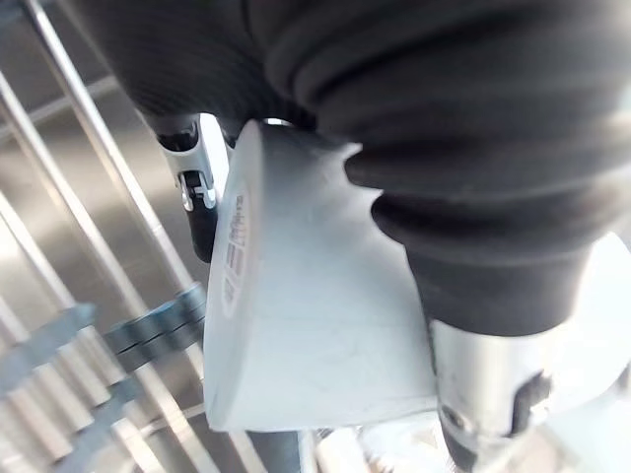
What distance separates the cup at 315,325 from the camera in centimetres? Tell me briefly.
Answer:
Close to 7.4 centimetres.
Between point 609,196 and point 297,190, which is further from where the shot was taken? Tell me briefly.
Answer:
Probably point 297,190.
How far is it from the cup at 315,325 over to point 297,190 in centimetres? Tell me briefly.
Answer:
Somewhere around 3.5 centimetres.
I'm checking: point 424,137 further than 4 centimetres from the camera? Answer yes or no.
Answer:
yes
Distance of point 217,425 from the lens in centimetres? Tell me briefly.
Answer:
Point 217,425 sits about 8.1 centimetres away.
Distance of point 454,346 from the lens in centimetres? Tell me briefly.
Answer:
About 7.4 centimetres.
How much distance lies between point 217,425 and point 197,195, point to point in centimetres? Tell me briefly.
Answer:
Straight line: 8.9 centimetres.
